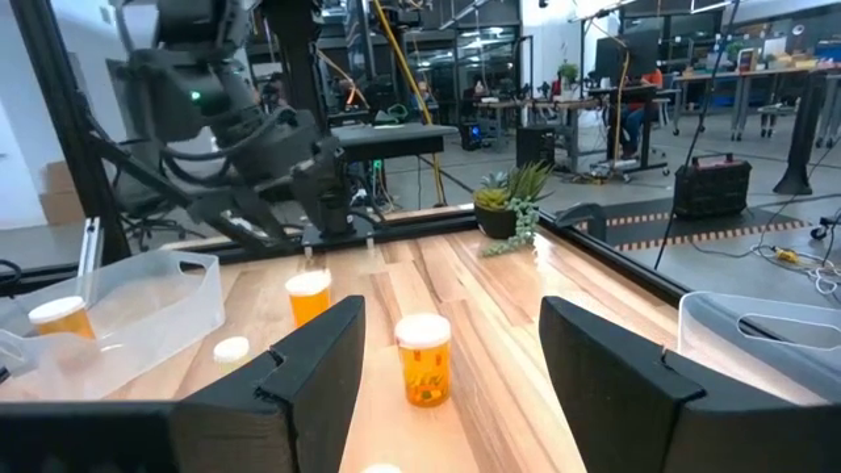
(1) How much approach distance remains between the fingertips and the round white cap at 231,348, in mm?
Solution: around 292 millimeters
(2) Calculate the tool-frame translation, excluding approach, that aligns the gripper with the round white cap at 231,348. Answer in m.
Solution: left 0.21 meters, then down 0.22 meters
